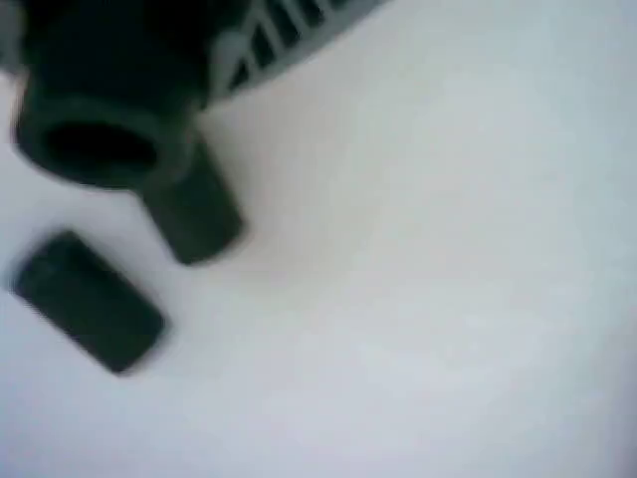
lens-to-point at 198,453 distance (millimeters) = 189
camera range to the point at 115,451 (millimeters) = 190
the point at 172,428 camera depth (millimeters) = 196
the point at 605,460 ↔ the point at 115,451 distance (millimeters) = 203
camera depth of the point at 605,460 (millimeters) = 183
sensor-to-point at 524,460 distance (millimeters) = 185
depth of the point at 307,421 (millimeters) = 196
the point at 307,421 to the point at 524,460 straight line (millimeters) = 91
